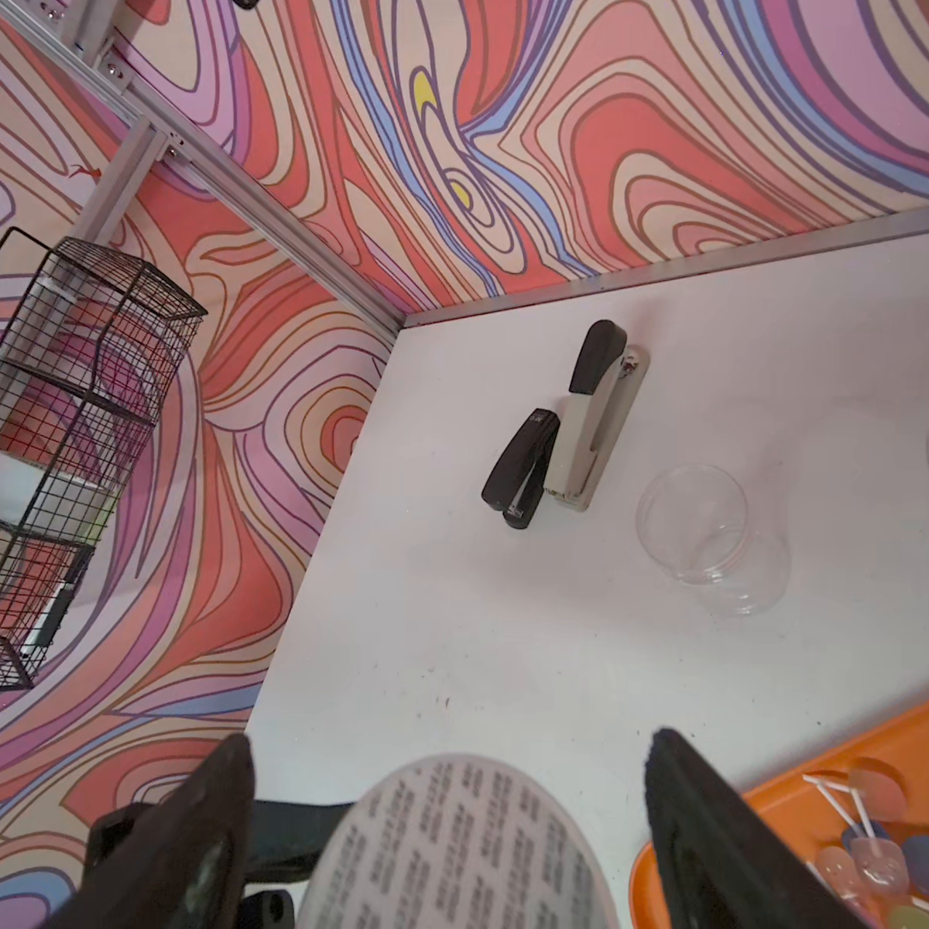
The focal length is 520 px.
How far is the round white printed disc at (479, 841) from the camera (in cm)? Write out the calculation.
True size ≈ 4.4 cm
Edges: (329, 841), (587, 841)
Size in the image = 587 - 329 = 258 px
Depth = focal length · true size / size in the image = 520 · 4.4 / 258 = 8.9 cm
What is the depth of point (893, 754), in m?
0.272
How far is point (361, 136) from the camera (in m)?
0.547
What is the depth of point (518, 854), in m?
0.087
